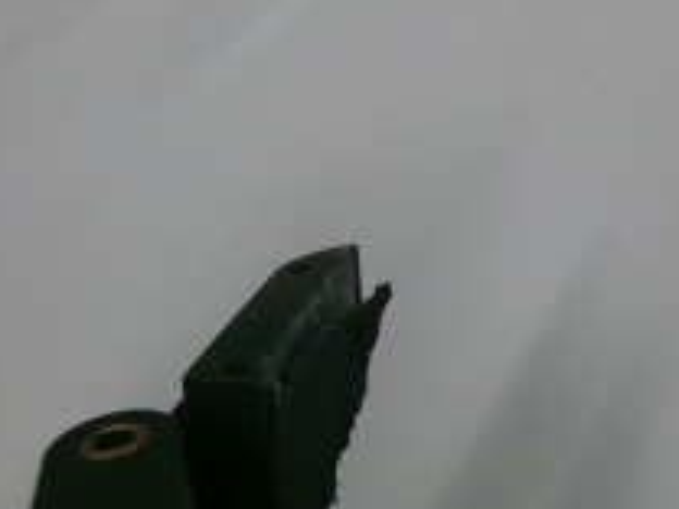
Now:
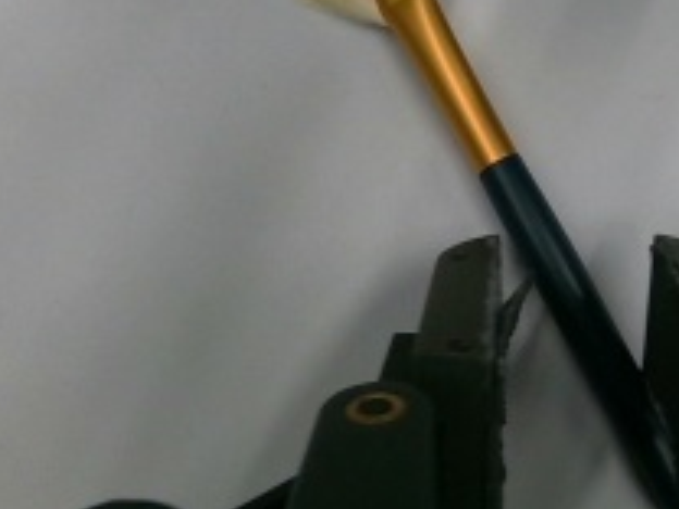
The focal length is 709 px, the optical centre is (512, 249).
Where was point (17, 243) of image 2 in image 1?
out of view
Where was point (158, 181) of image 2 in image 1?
out of view
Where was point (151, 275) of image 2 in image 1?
out of view
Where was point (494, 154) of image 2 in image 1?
out of view
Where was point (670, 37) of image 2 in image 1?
out of view
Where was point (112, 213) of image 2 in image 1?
out of view
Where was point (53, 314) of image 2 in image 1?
out of view
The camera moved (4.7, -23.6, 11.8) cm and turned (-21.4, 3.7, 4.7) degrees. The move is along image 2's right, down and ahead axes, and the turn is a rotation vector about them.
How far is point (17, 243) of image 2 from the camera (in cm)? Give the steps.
Match in image 1: out of view, so can't triangulate
Depth by eye ≈ 10.6 cm
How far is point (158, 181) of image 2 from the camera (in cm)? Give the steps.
Match in image 1: out of view, so can't triangulate
Depth by eye ≈ 11.0 cm
